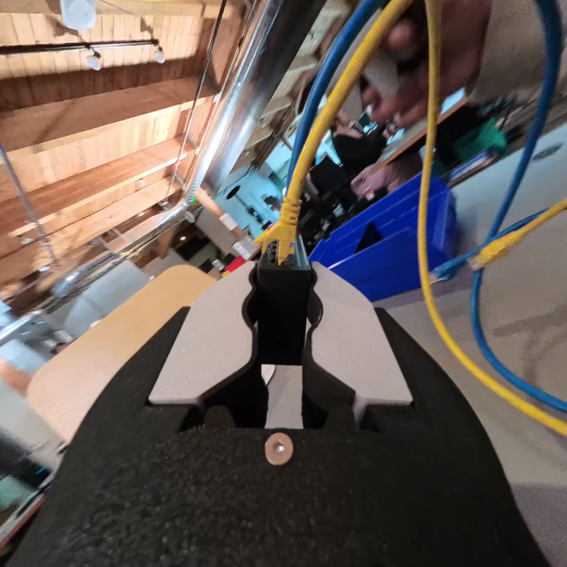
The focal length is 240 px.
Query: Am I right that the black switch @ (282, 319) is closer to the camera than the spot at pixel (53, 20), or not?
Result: Yes
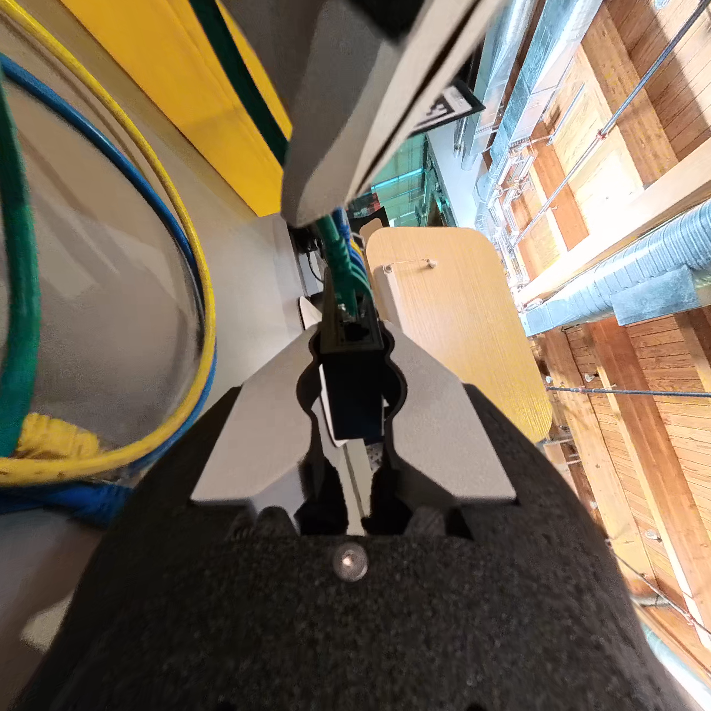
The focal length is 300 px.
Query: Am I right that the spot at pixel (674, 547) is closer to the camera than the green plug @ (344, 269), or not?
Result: No
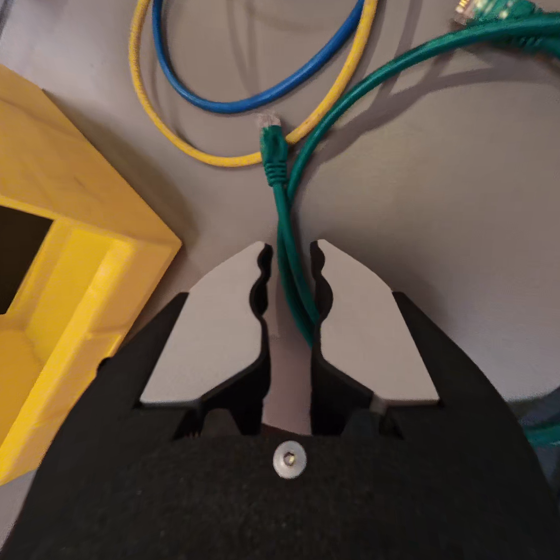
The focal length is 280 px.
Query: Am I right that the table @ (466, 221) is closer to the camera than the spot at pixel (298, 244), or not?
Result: Yes
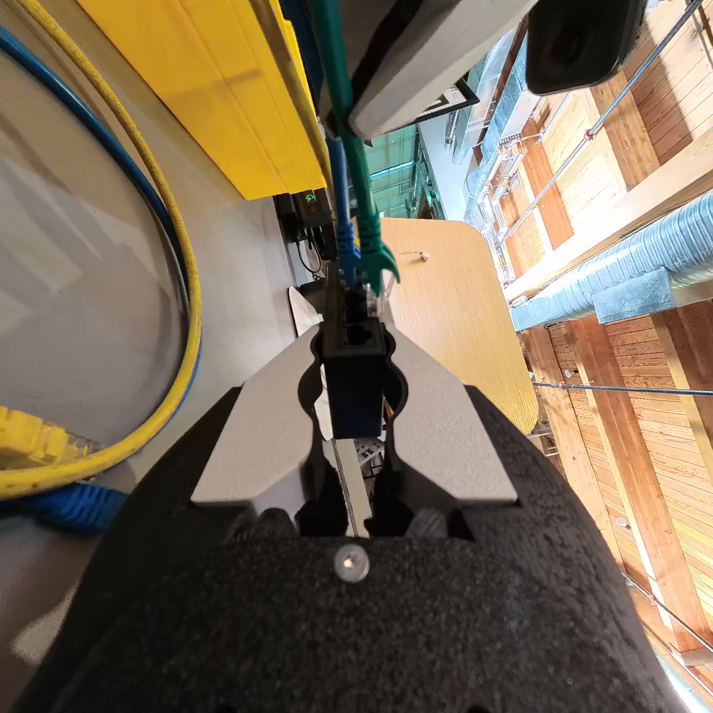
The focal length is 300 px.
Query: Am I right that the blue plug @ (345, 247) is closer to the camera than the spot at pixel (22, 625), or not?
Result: No
